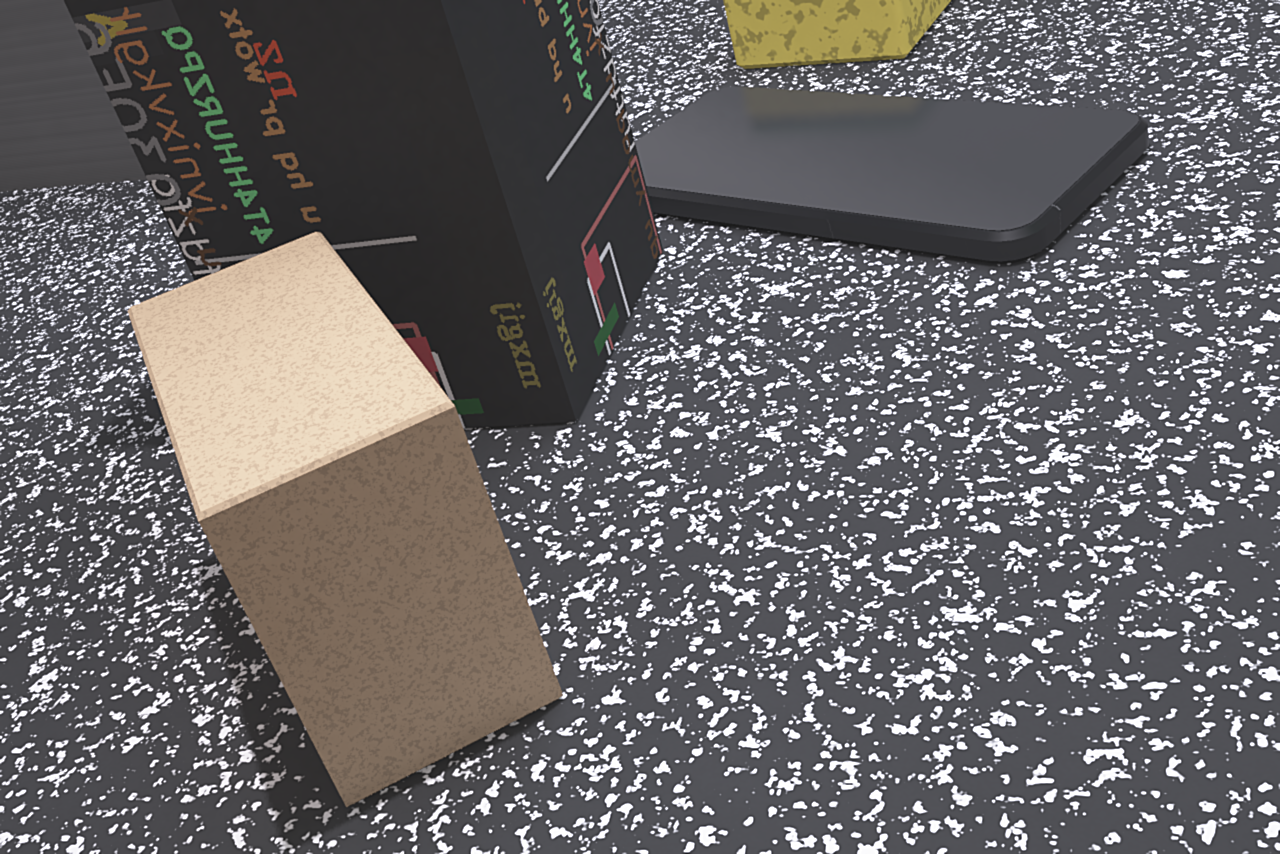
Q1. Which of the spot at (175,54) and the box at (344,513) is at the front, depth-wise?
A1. the box at (344,513)

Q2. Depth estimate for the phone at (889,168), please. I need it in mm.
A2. 353mm

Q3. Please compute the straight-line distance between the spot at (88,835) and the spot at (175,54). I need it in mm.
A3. 147mm

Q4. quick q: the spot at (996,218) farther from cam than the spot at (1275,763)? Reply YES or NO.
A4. YES

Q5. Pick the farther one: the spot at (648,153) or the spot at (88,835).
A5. the spot at (648,153)

